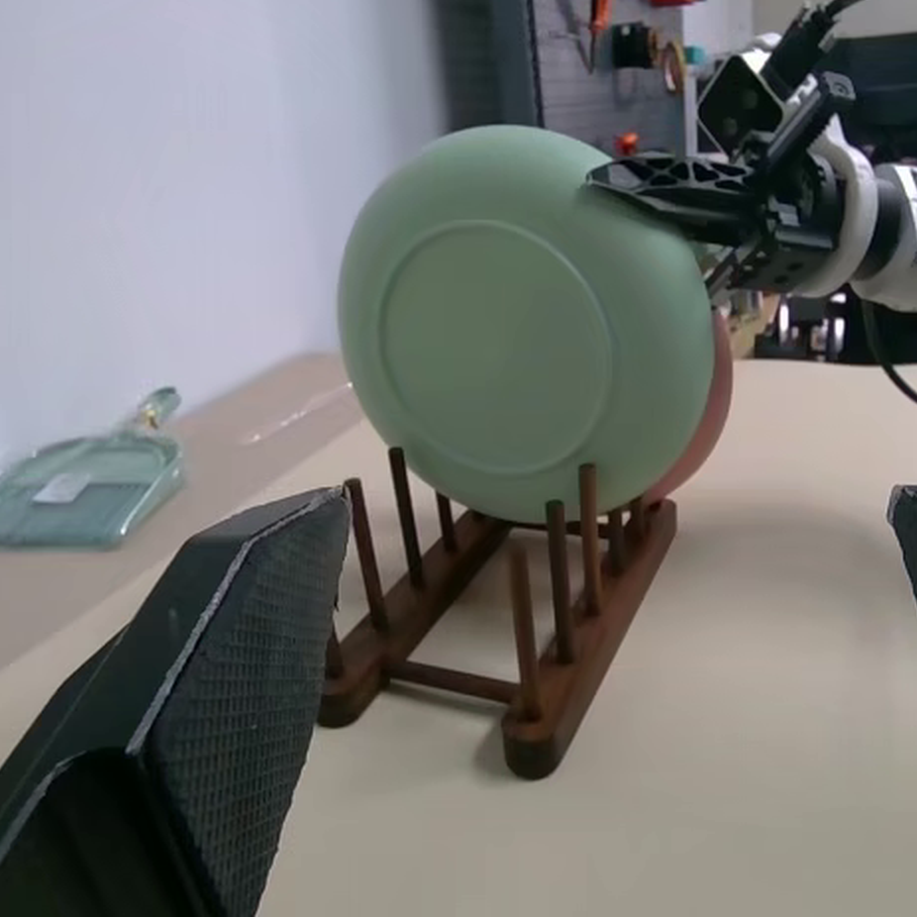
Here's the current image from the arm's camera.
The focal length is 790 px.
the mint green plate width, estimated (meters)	0.176
